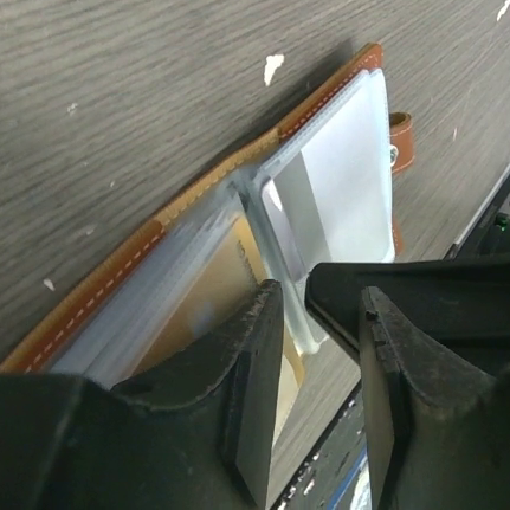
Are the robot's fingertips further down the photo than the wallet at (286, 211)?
Yes
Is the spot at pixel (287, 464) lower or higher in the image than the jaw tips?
Lower
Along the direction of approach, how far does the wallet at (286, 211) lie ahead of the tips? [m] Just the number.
0.017
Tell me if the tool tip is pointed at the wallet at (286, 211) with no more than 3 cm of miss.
Yes
